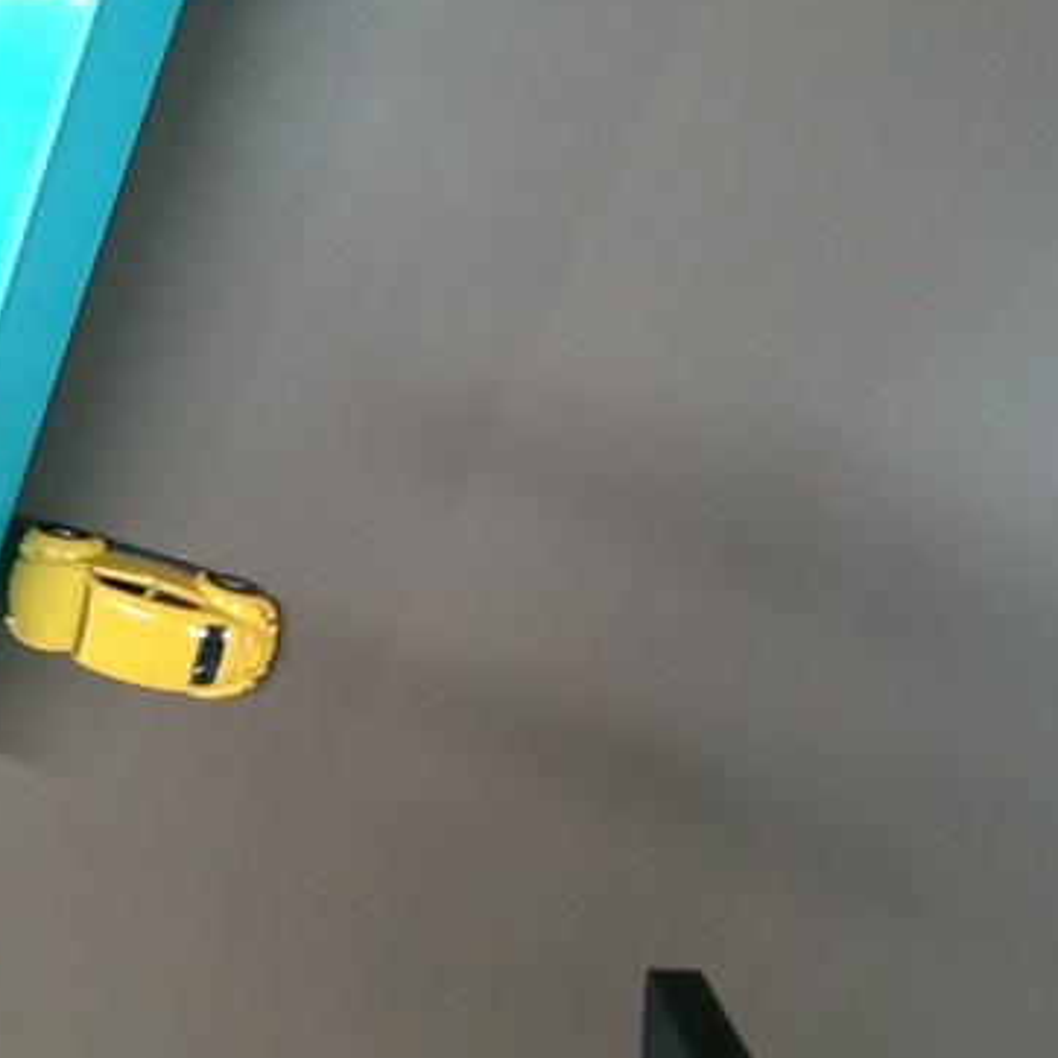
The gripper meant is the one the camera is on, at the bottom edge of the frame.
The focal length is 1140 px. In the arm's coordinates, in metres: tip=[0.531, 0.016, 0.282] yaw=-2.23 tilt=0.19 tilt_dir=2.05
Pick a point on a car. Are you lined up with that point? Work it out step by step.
Car: at (144, 618)
Going straight down, the gripper lands at: (417, 570)
Offset right in the picture ≈ -0.099 m
Offset up in the picture ≈ -0.011 m
Picture right, in the arm's axes = (cos(yaw), sin(yaw)) = (cos(-2.23), sin(-2.23)) = (-0.612, -0.790)
Picture up, in the arm's axes = (-sin(yaw), cos(yaw)) = (0.790, -0.612)
Move = offset right * picture right + offset up * picture up = -0.099 * (-0.612, -0.790) + (-0.011) * (0.790, -0.612) = (0.052, 0.085) m
Goal = tip + move = (0.531, 0.016) + (0.052, 0.085) = (0.583, 0.101) m
Distance to move = sqrt(0.052^2 + 0.085^2) = 0.100 m
Lined up (within 0.02 m)? 0.100 >= 0.02, so no
